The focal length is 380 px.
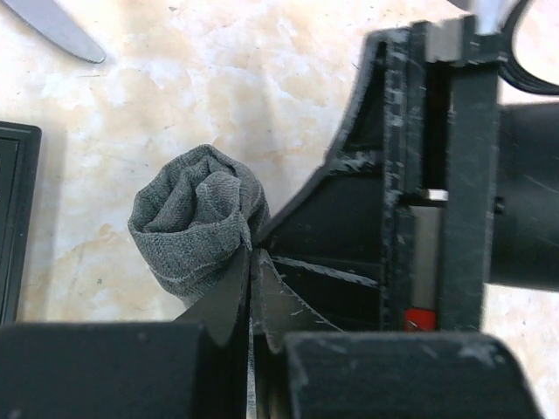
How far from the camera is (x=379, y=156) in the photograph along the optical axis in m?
0.12

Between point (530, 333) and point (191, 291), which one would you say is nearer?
point (191, 291)

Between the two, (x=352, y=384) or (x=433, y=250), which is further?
(x=433, y=250)

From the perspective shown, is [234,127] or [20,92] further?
[234,127]

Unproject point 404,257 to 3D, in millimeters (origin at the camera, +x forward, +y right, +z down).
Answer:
(105, 34, 13)

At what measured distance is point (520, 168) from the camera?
101 millimetres

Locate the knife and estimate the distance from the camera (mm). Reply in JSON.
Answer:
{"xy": [50, 26], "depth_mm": 186}

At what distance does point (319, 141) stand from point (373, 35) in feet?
0.45

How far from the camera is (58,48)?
191 millimetres

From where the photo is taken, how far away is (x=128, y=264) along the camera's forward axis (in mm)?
186

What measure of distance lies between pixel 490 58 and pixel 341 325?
0.304 feet

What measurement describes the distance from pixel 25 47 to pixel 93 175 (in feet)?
0.25

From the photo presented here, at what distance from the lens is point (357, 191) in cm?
12.9

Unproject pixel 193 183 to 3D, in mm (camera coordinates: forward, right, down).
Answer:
(157, -36, -11)

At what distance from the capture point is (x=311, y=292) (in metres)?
0.14

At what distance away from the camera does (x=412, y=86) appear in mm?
106

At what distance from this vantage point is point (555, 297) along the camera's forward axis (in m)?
0.31
